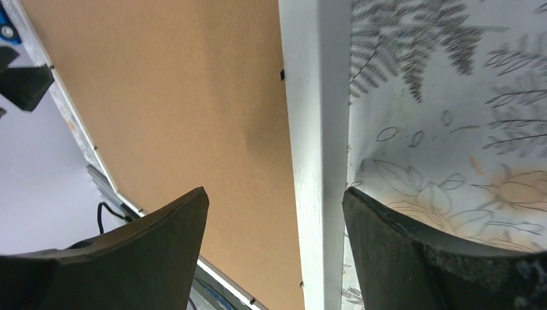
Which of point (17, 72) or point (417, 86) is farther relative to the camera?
point (17, 72)

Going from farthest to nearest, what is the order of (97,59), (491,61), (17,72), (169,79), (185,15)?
(17,72)
(97,59)
(169,79)
(185,15)
(491,61)

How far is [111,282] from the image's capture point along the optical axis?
64mm

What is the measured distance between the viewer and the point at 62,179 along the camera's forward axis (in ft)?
2.31

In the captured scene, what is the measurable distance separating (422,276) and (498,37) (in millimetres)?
80

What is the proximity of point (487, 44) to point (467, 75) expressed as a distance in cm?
1.1

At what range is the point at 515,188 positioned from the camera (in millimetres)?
106

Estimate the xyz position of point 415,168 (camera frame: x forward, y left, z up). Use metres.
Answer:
(0.129, -0.065, -0.005)

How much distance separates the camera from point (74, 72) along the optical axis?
340 millimetres

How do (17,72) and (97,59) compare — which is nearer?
(97,59)

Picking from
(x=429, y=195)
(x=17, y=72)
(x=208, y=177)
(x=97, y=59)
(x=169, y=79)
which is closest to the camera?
(x=429, y=195)

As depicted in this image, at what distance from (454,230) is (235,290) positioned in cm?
28.9

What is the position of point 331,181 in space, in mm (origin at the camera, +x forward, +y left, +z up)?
(142, -28, -12)

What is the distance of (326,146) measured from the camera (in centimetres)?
13.0

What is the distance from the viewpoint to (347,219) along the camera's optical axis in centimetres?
14.2

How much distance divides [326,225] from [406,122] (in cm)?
6.9

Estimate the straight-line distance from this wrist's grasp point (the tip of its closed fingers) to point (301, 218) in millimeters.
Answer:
26

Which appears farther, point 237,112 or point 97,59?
point 97,59

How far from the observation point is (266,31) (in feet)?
0.43

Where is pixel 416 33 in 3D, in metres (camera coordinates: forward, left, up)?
(0.103, -0.052, 0.047)

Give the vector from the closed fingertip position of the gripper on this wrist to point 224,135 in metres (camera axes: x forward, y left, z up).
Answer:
(0.046, 0.035, 0.034)

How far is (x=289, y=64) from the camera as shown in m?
0.12

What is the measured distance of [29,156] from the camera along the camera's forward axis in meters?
0.64

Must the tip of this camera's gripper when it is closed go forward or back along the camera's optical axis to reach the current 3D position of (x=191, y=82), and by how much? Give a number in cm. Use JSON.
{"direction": "forward", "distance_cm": 4.0}

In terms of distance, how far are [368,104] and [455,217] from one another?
0.216ft

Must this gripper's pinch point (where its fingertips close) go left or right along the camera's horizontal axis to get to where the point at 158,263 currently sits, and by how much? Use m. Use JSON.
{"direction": "left", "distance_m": 0.037}

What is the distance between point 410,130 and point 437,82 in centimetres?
2.3
